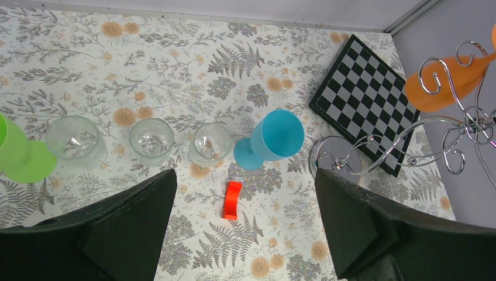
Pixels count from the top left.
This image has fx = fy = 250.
How far ahead of your fingertips is the green cup @ (23, 148), counting only the way the gripper faces?
A. 13.1 centimeters B. 45.3 centimeters C. 24.3 centimeters
Answer: A
In this wrist-cam shot, is the green cup @ (23, 148) right of the fingers?
A. No B. Yes
Answer: A
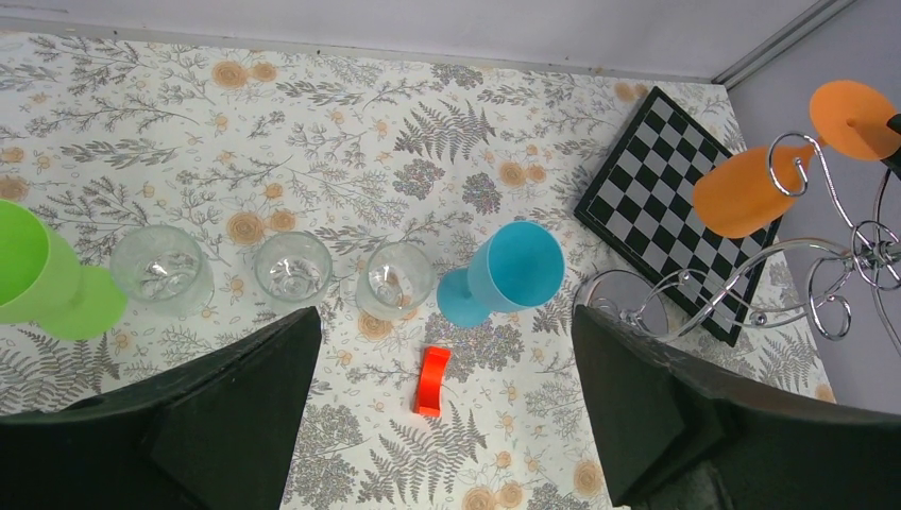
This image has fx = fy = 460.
How far ahead of your fingertips is the green cup, counting only the way the gripper faces?
A. 25.1 centimeters B. 11.9 centimeters
Answer: B
In this wrist-cam shot, is the green cup right of the fingers?
A. Yes B. No
Answer: B
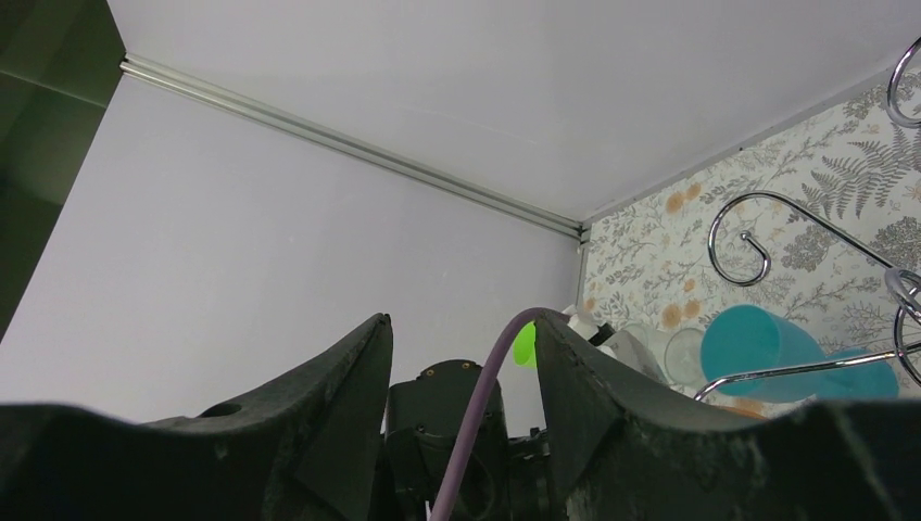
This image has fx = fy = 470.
How far ahead of your fingertips is the rack @ (756, 375), counting only the way the gripper faces?
A. 2.3 centimeters B. 4.8 centimeters C. 1.1 centimeters D. 10.3 centimeters
Answer: D
In this wrist-cam shot, is the rack @ (756, 375) right of the fingers?
A. No B. Yes
Answer: B
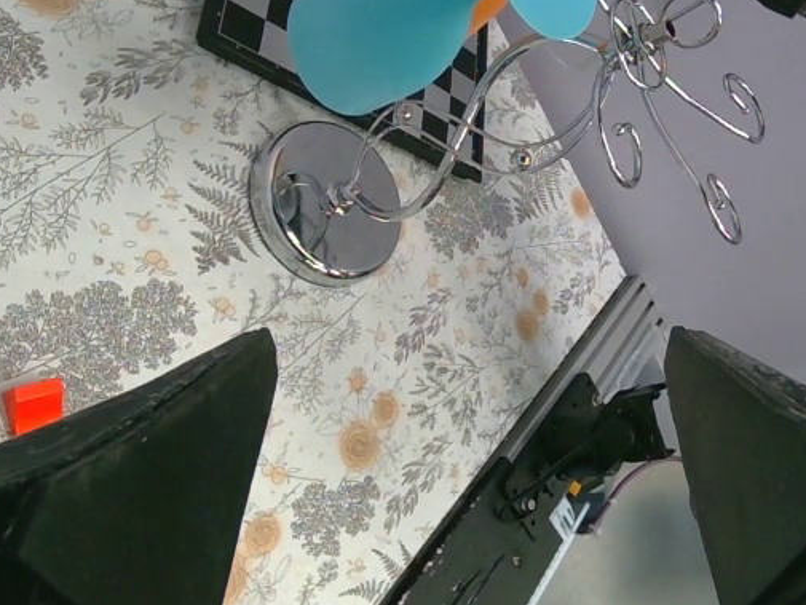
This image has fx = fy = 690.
How far ahead of your fingertips is the small red block, counting only the way the gripper faces?
A. 21.0 centimeters B. 10.7 centimeters
Answer: B
In this wrist-cam shot, is the small red block right of the fingers?
A. No B. Yes
Answer: A
